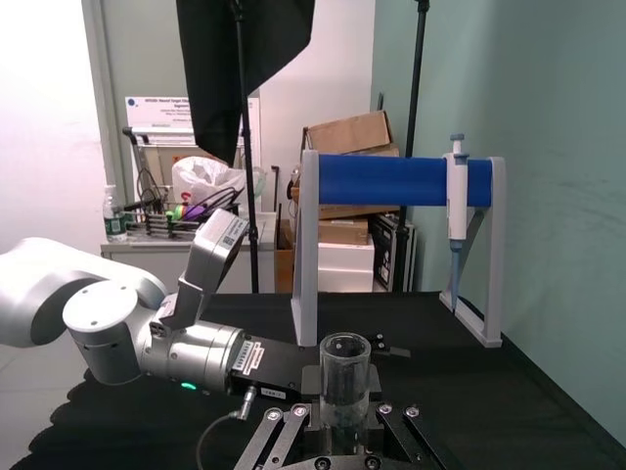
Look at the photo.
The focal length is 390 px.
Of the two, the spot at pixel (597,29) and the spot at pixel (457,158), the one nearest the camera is the spot at pixel (457,158).
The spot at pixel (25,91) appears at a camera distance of 2425 mm.
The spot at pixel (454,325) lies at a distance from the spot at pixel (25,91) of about 2950 mm.
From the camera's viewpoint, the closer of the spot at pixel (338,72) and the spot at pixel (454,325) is the spot at pixel (454,325).
